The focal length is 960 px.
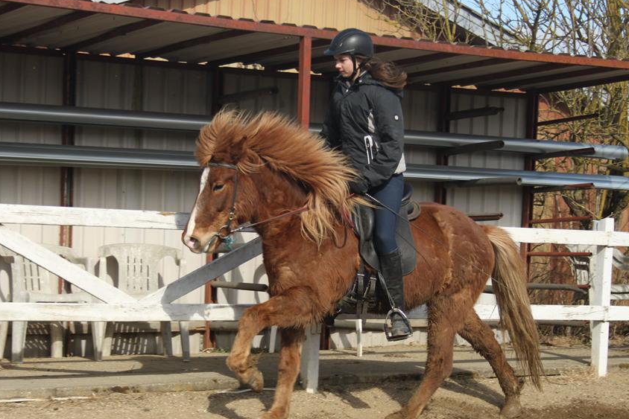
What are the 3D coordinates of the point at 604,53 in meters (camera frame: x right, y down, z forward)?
(4.70, -2.53, 15.76)

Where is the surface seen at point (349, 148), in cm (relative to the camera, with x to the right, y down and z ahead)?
(24, -42, 664)

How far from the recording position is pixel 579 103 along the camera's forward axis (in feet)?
51.6

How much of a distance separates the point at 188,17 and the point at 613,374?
5.14 m

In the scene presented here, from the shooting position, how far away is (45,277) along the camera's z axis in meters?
8.95

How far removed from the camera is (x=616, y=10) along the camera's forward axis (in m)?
15.5

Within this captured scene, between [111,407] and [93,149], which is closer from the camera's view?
[111,407]

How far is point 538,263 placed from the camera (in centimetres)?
1494

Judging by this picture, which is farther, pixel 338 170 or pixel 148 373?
pixel 148 373

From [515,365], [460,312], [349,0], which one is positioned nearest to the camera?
[460,312]

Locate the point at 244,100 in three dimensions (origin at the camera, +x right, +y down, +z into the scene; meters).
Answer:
(-0.76, -1.17, 10.33)

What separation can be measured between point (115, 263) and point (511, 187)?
507 centimetres

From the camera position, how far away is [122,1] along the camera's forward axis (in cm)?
1183

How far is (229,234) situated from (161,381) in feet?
5.99

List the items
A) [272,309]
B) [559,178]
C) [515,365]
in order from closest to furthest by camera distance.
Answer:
[272,309] < [515,365] < [559,178]

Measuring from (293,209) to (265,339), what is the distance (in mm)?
4062

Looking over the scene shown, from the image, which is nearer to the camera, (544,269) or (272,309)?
(272,309)

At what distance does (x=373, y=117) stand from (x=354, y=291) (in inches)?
47.0

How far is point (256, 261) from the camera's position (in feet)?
33.1

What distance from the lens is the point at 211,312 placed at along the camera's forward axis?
715 cm

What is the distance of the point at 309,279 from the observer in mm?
6249

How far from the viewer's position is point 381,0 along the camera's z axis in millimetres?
14872

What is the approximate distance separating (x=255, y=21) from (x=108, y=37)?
1.65 meters
